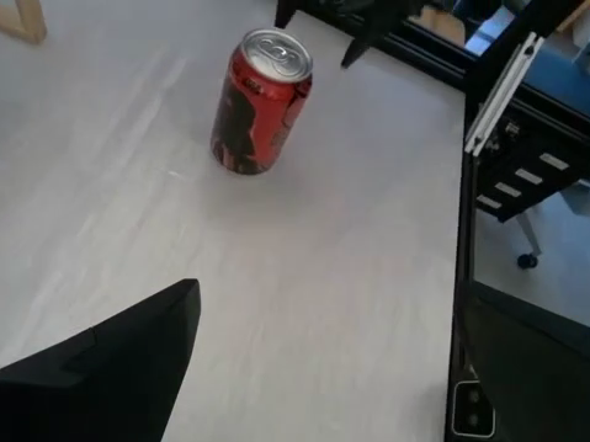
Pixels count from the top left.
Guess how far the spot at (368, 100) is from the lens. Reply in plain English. The camera sees the spot at (368, 100) at a depth of 492 millimetres.
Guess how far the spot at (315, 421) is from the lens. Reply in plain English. The camera sees the spot at (315, 421) at a depth of 307 millimetres.
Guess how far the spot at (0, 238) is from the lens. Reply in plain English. The camera sees the spot at (0, 238) at a depth of 289 millimetres.
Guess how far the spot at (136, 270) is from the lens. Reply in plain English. The camera sees the spot at (136, 270) at a depth of 311 millimetres.
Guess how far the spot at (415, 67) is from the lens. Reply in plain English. The camera sees the spot at (415, 67) at a depth of 554 millimetres.
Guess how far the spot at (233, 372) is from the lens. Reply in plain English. The camera sees the spot at (233, 372) at a depth of 302 millimetres.
